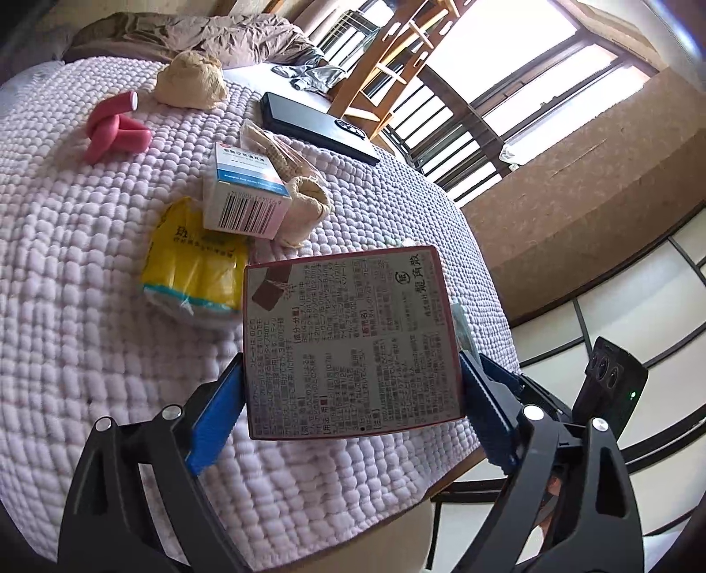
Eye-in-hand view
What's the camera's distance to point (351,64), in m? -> Around 1.753 meters
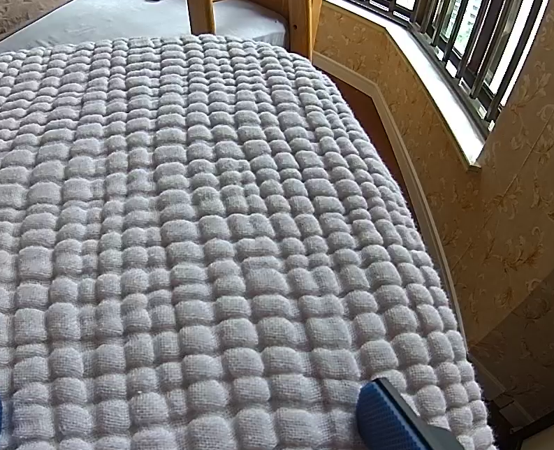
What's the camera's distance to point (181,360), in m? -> Around 0.113 meters
